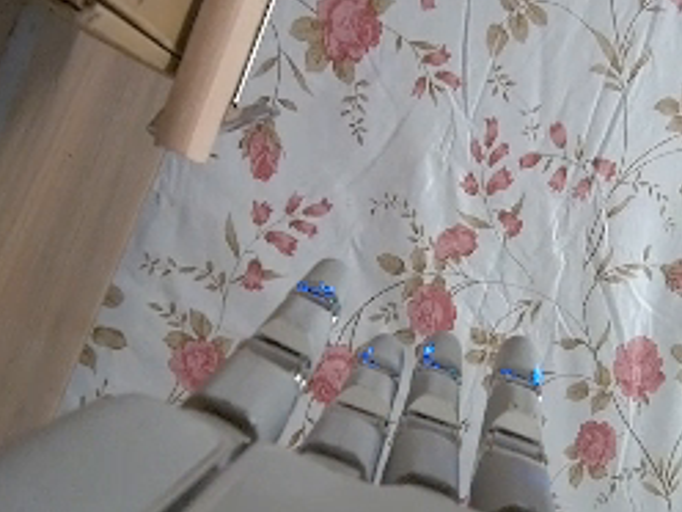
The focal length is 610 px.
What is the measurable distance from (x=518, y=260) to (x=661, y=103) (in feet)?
0.665

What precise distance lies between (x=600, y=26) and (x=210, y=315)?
1.454 ft

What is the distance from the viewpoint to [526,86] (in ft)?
1.917

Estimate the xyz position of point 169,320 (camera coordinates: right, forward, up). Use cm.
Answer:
(-14.6, 58.0, -5.7)

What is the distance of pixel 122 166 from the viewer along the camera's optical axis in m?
0.468

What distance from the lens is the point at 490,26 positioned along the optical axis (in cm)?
58.2

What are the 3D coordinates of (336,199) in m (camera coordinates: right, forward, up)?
(0.002, 0.584, 0.045)

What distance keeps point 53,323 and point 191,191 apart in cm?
16.5

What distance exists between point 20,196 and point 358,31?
0.332 metres

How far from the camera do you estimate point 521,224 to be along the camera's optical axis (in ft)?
1.932

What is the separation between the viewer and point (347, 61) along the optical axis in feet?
1.903

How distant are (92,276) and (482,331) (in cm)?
33.7

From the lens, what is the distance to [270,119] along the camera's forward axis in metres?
0.579

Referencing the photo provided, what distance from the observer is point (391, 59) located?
1.907 ft

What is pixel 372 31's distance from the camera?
58.0 cm

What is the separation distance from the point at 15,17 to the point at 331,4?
13.34 inches

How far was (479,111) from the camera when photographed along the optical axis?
584 mm

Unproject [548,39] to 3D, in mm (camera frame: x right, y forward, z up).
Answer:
(200, 583, 187)
